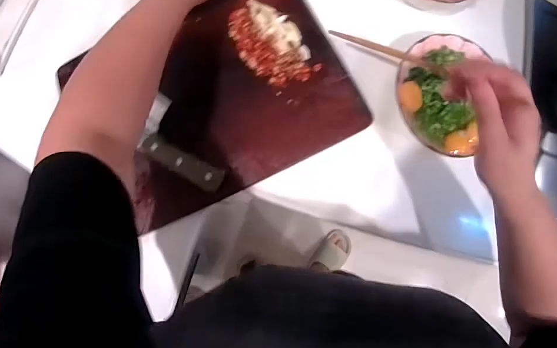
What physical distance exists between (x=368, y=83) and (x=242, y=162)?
19.6cm

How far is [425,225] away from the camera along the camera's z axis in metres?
0.467

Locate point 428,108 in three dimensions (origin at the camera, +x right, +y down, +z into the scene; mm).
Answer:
(196, -81, 441)

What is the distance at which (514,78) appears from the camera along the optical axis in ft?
0.702

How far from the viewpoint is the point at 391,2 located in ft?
1.650

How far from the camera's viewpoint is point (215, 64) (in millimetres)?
471

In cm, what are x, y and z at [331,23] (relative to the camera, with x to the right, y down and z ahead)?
(7.6, -21.5, 48.6)

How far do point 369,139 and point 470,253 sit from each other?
0.227 metres

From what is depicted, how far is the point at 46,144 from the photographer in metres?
0.239

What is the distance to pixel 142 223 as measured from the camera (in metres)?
0.455

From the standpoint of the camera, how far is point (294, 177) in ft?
1.534

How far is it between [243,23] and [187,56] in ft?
0.298

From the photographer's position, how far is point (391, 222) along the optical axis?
47.3cm

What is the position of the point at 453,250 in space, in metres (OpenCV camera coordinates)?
(0.243, 0.117, 0.465)

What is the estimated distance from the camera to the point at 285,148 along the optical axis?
0.463 meters

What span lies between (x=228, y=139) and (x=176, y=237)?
0.149 meters

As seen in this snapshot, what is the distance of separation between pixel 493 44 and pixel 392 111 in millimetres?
236
